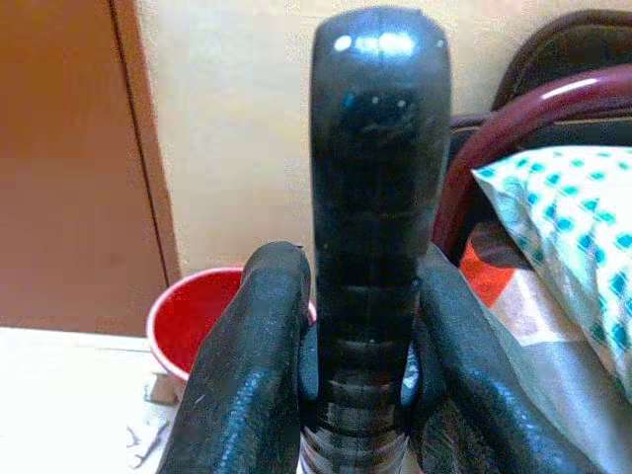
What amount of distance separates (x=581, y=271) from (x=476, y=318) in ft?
1.120

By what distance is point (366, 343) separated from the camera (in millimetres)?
63

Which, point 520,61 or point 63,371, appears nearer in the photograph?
point 520,61

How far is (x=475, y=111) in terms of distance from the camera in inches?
23.46

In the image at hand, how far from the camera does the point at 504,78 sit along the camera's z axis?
1.832ft

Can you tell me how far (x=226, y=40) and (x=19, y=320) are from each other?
34.07 inches

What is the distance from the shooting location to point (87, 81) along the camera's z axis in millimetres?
610

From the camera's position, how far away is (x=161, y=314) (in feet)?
2.406

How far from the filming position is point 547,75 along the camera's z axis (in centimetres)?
53.0

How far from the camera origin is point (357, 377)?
0.066m

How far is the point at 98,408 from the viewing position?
85.1 centimetres

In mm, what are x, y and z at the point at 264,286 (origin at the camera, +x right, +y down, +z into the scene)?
(-9, 10, 72)

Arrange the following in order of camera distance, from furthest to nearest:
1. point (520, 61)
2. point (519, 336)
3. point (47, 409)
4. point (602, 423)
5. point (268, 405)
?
point (47, 409), point (520, 61), point (519, 336), point (602, 423), point (268, 405)

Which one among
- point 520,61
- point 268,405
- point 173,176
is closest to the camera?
point 268,405

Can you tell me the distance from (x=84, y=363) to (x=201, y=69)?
74.5 centimetres

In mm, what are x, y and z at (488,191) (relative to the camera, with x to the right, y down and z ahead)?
(209, -48, 484)

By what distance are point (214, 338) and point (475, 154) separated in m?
0.508

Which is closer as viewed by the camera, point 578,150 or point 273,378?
point 273,378

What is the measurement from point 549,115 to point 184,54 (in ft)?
1.615

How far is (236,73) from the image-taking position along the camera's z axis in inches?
23.07

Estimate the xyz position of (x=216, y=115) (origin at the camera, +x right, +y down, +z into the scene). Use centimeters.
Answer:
(-15.5, -18.1, 62.8)

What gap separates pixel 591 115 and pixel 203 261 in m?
0.688

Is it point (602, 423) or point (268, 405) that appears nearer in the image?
point (268, 405)
